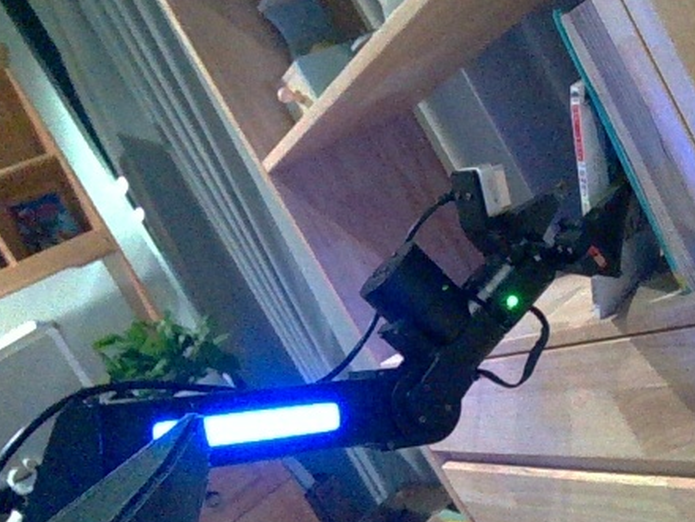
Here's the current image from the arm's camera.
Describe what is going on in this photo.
A black robot arm with a lit panel on its side reaches into a wooden shelf, with its gripper near some upright, book-like items. Grey curtains, a leafy green plant and another wooden shelf unit are in the background. The view is tilted, and part of a dark gripper finger shows at the bottom left.
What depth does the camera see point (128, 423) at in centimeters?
36.0 cm.
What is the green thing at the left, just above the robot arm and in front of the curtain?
A leafy plant
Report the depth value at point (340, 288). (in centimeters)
90.5 cm.
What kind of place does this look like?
An indoor room with wooden shelving
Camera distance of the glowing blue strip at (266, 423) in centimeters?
40.5 cm.
